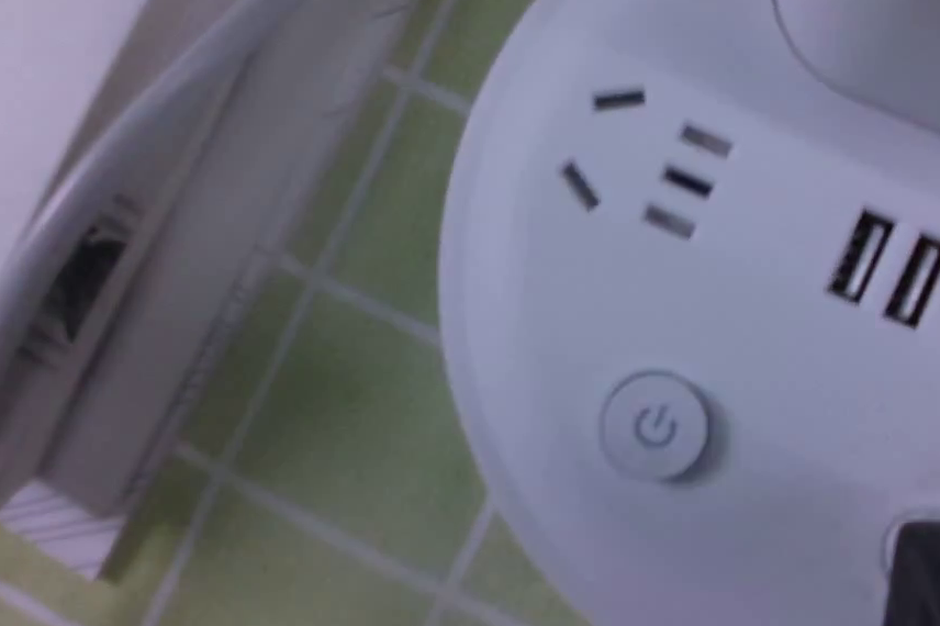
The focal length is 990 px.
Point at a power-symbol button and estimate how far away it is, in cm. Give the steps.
Position in the image: (656, 427)
Opposite edges: (650, 481), (659, 372)
Apparent span = sqrt((659 - 650)**2 + (481 - 372)**2) = 109 px
Real span ~ 1.7 cm
Distance = focal length * real span / apparent span = 990 * 1.7 / 109 = 15.4 cm
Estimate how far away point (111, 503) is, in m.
0.19
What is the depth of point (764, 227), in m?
0.15
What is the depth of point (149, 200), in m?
0.17
